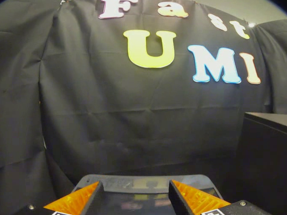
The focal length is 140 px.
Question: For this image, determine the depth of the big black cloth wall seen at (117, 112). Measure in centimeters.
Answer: 74 centimeters

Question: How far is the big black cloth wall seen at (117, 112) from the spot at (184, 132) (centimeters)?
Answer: 42 centimeters

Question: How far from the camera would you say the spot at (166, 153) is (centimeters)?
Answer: 79 centimeters

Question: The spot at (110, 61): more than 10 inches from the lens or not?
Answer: Yes

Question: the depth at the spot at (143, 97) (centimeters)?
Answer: 78 centimeters

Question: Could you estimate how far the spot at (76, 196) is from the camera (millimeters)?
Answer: 91 millimeters

